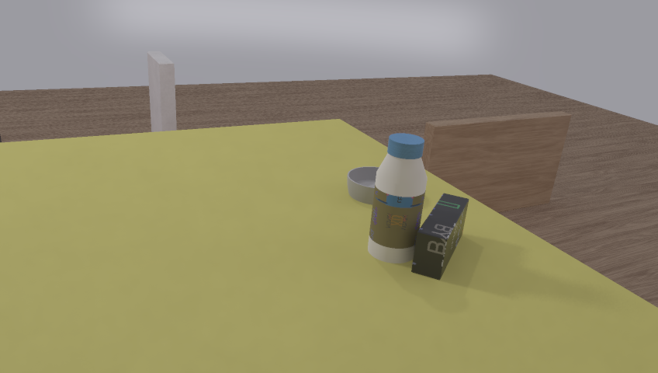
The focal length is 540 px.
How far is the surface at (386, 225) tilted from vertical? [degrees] 0
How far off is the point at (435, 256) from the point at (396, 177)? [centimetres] 7.3
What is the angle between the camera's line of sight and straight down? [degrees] 67
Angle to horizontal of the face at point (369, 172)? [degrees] 85
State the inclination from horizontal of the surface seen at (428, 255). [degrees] 90
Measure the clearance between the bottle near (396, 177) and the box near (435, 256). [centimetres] 0.5
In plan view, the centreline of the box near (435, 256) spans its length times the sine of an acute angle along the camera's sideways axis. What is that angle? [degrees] 22
